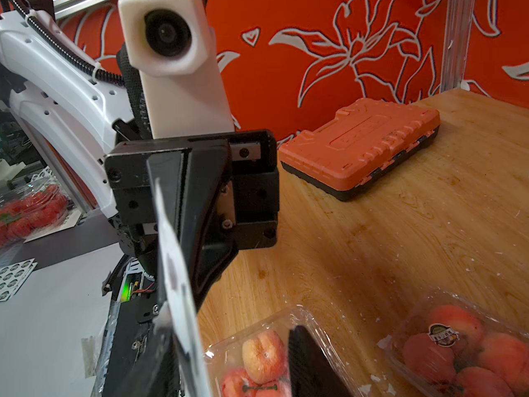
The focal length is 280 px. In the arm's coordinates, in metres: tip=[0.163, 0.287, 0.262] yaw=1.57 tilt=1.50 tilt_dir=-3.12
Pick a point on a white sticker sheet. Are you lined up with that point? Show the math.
White sticker sheet: pixel (178, 286)
Going straight down, the gripper lands: below the picture
Offset right in the picture ~ -0.011 m
Offset up in the picture ~ 0.003 m
Picture right, in the arm's axes = (cos(yaw), sin(yaw)) = (cos(1.57), sin(1.57)) = (0.001, 1.000)
Picture up, in the arm's axes = (-sin(yaw), cos(yaw)) = (-1.000, 0.001)
Move = offset right * picture right + offset up * picture up = -0.011 * (0.001, 1.000) + 0.003 * (-1.000, 0.001) = (-0.003, -0.011) m
Goal = tip + move = (0.163, 0.287) + (-0.003, -0.011) = (0.160, 0.276) m
Distance to move = sqrt((-0.003)**2 + (-0.011)**2) = 0.011 m
Lined up (within 0.02 m)? 0.011 < 0.02, so yes
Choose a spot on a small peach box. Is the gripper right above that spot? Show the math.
Small peach box: pixel (466, 367)
Going straight down, the gripper lands: below the picture
Offset right in the picture ~ 0.152 m
Offset up in the picture ~ 0.078 m
Picture right, in the arm's axes = (cos(yaw), sin(yaw)) = (cos(1.57), sin(1.57)) = (0.001, 1.000)
Picture up, in the arm's axes = (-sin(yaw), cos(yaw)) = (-1.000, 0.001)
Move = offset right * picture right + offset up * picture up = 0.152 * (0.001, 1.000) + 0.078 * (-1.000, 0.001) = (-0.078, 0.152) m
Goal = tip + move = (0.163, 0.287) + (-0.078, 0.152) = (0.085, 0.439) m
Distance to move = sqrt((-0.078)**2 + 0.152**2) = 0.171 m
Lined up (within 0.02 m)? 0.171 >= 0.02, so no
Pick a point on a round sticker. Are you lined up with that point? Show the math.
Round sticker: pixel (442, 335)
Going straight down, the gripper lands: below the picture
Offset right in the picture ~ 0.146 m
Offset up in the picture ~ 0.101 m
Picture right, in the arm's axes = (cos(yaw), sin(yaw)) = (cos(1.57), sin(1.57)) = (0.001, 1.000)
Picture up, in the arm's axes = (-sin(yaw), cos(yaw)) = (-1.000, 0.001)
Move = offset right * picture right + offset up * picture up = 0.146 * (0.001, 1.000) + 0.101 * (-1.000, 0.001) = (-0.101, 0.146) m
Goal = tip + move = (0.163, 0.287) + (-0.101, 0.146) = (0.062, 0.433) m
Distance to move = sqrt((-0.101)**2 + 0.146**2) = 0.178 m
Lined up (within 0.02 m)? 0.178 >= 0.02, so no
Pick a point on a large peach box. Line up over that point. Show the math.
Large peach box: pixel (255, 376)
Going straight down, the gripper lands: below the picture
Offset right in the picture ~ -0.032 m
Offset up in the picture ~ 0.082 m
Picture right, in the arm's axes = (cos(yaw), sin(yaw)) = (cos(1.57), sin(1.57)) = (0.001, 1.000)
Picture up, in the arm's axes = (-sin(yaw), cos(yaw)) = (-1.000, 0.001)
Move = offset right * picture right + offset up * picture up = -0.032 * (0.001, 1.000) + 0.082 * (-1.000, 0.001) = (-0.082, -0.032) m
Goal = tip + move = (0.163, 0.287) + (-0.082, -0.032) = (0.081, 0.255) m
Distance to move = sqrt((-0.082)**2 + (-0.032)**2) = 0.088 m
Lined up already (within 0.02 m)? 0.088 >= 0.02, so no
